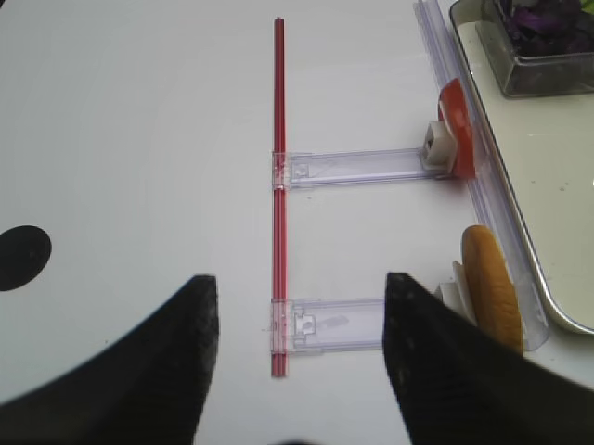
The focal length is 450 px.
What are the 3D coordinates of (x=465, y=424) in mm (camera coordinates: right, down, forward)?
(25, 33, 68)

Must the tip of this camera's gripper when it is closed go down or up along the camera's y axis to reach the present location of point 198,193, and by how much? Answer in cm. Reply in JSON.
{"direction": "up", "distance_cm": 3.5}

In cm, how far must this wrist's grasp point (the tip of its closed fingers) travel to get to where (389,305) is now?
2.3

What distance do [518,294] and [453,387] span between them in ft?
0.956

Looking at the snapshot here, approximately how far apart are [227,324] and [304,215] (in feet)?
0.356

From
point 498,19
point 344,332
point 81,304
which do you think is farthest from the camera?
point 498,19

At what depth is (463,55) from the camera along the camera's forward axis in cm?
45.6

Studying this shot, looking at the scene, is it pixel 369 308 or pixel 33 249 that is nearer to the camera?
pixel 369 308

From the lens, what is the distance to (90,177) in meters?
0.427

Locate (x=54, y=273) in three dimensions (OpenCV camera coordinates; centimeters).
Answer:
(-19.9, 5.9, 37.4)

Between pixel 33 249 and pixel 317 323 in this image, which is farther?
pixel 33 249

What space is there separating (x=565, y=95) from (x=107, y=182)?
43.7cm

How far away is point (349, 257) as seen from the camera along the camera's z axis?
0.360 meters

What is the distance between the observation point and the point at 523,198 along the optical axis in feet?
1.233

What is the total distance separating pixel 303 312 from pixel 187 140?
208 millimetres

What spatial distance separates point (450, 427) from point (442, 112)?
1.072ft

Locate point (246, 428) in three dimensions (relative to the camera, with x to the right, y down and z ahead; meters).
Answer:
(-0.034, 0.149, 0.299)

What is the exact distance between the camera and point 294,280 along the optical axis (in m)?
0.353

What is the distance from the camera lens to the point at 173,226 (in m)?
0.389

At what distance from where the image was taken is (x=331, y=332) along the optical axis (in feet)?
1.079

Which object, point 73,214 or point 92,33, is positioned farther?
point 92,33

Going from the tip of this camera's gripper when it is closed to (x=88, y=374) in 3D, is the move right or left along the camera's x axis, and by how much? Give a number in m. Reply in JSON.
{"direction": "left", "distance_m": 0.034}

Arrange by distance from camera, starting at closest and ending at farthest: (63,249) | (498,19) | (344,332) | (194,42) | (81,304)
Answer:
(344,332), (81,304), (63,249), (498,19), (194,42)

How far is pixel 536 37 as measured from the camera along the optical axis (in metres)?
0.433

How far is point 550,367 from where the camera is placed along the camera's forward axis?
0.304 m

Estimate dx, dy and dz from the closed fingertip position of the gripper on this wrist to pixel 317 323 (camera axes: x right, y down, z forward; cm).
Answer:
(1.3, 6.1, 21.2)

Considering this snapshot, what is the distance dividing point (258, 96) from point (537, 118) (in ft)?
0.876
